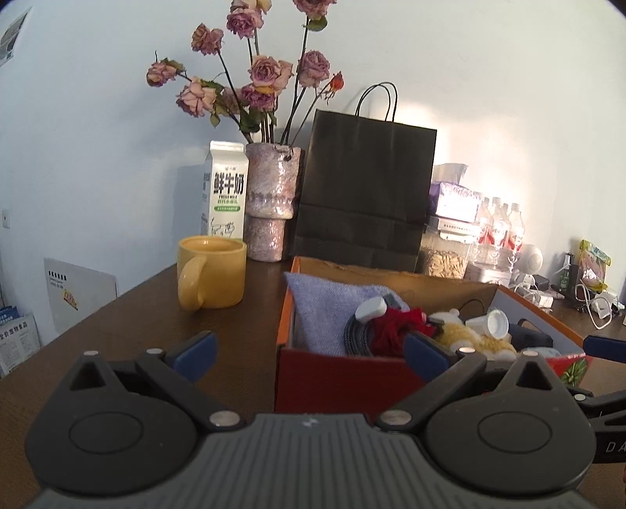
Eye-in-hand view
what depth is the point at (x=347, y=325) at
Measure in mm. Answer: Maybe 247 millimetres.
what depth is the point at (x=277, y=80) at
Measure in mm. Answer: Maybe 428 millimetres.
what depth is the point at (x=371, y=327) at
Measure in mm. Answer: Maybe 239 millimetres.
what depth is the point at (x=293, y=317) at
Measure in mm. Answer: Maybe 233 millimetres.
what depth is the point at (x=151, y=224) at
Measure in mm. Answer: Maybe 712 millimetres.
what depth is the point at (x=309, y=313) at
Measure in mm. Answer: Maybe 245 millimetres.
